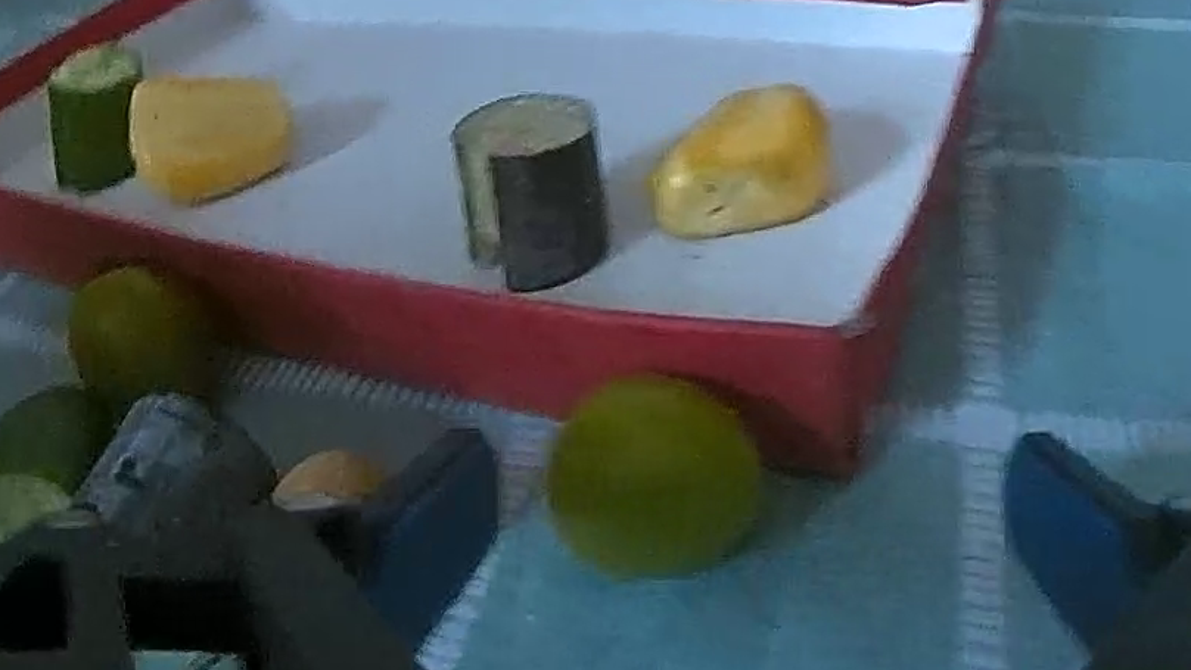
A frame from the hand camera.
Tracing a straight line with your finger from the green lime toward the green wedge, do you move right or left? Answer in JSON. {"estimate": "left"}
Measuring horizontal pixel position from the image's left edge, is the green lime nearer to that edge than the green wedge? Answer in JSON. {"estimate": "no"}
